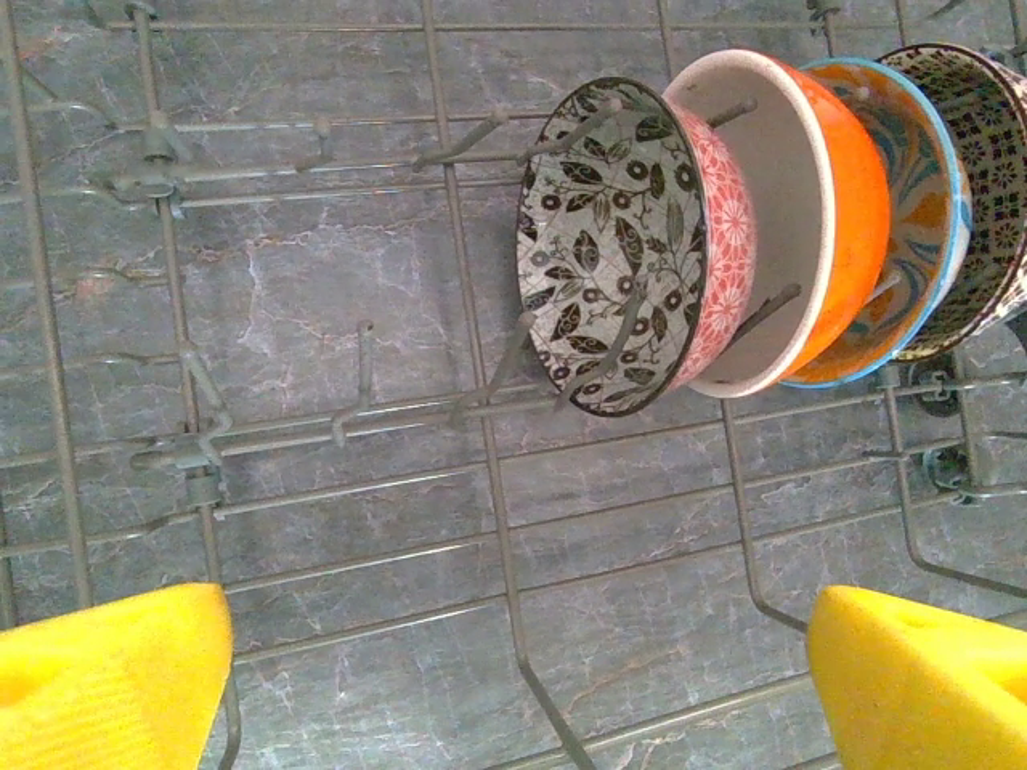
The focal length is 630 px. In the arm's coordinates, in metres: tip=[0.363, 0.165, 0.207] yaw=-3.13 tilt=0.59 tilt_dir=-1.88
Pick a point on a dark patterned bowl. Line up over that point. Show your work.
Dark patterned bowl: at (981, 146)
Where the gripper would land: (434, 500)
Gap right in the image: about 0.167 m
Gap up in the image: about 0.121 m
Image right, in the arm's axes = (cos(yaw), sin(yaw)) = (cos(-3.13), sin(-3.13)) = (-1.000, -0.012)
Image up, in the arm's axes = (-sin(yaw), cos(yaw)) = (0.012, -1.000)
Move = gap right * image right + gap up * image up = 0.167 * (-1.000, -0.012) + 0.121 * (0.012, -1.000) = (-0.166, -0.123) m
Target = tip + move = (0.363, 0.165) + (-0.166, -0.123) = (0.197, 0.042) m
Distance to move = sqrt((-0.166)^2 + (-0.123)^2) = 0.207 m
Already lined up (within 0.02 m)? 0.207 >= 0.02, so no
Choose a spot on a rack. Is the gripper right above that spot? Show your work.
Rack: at (482, 466)
Where the gripper would land: (434, 500)
Gap right in the image: about 0.021 m
Gap up in the image: about 0.015 m
Image right, in the arm's axes = (cos(yaw), sin(yaw)) = (cos(-3.13), sin(-3.13)) = (-1.000, -0.012)
Image up, in the arm's axes = (-sin(yaw), cos(yaw)) = (0.012, -1.000)
Move = gap right * image right + gap up * image up = 0.021 * (-1.000, -0.012) + 0.015 * (0.012, -1.000) = (-0.021, -0.015) m
Target = tip + move = (0.363, 0.165) + (-0.021, -0.015) = (0.342, 0.150) m
Distance to move = sqrt((-0.021)^2 + (-0.015)^2) = 0.026 m
Lined up (within 0.02 m)? 0.026 >= 0.02, so no
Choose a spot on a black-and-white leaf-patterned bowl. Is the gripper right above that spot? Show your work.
Black-and-white leaf-patterned bowl: at (610, 241)
Where the gripper would land: (434, 500)
Gap right in the image: about 0.073 m
Gap up in the image: about 0.113 m
Image right, in the arm's axes = (cos(yaw), sin(yaw)) = (cos(-3.13), sin(-3.13)) = (-1.000, -0.012)
Image up, in the arm's axes = (-sin(yaw), cos(yaw)) = (0.012, -1.000)
Move = gap right * image right + gap up * image up = 0.073 * (-1.000, -0.012) + 0.113 * (0.012, -1.000) = (-0.072, -0.114) m
Target = tip + move = (0.363, 0.165) + (-0.072, -0.114) = (0.291, 0.051) m
Distance to move = sqrt((-0.072)^2 + (-0.114)^2) = 0.135 m
Lined up (within 0.02 m)? 0.135 >= 0.02, so no
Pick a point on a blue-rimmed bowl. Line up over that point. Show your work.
Blue-rimmed bowl: at (918, 193)
Where the gripper would land: (434, 500)
Gap right in the image: about 0.154 m
Gap up in the image: about 0.109 m
Image right, in the arm's axes = (cos(yaw), sin(yaw)) = (cos(-3.13), sin(-3.13)) = (-1.000, -0.012)
Image up, in the arm's axes = (-sin(yaw), cos(yaw)) = (0.012, -1.000)
Move = gap right * image right + gap up * image up = 0.154 * (-1.000, -0.012) + 0.109 * (0.012, -1.000) = (-0.153, -0.111) m
Target = tip + move = (0.363, 0.165) + (-0.153, -0.111) = (0.210, 0.054) m
Distance to move = sqrt((-0.153)^2 + (-0.111)^2) = 0.189 m
Already lined up (within 0.02 m)? 0.189 >= 0.02, so no
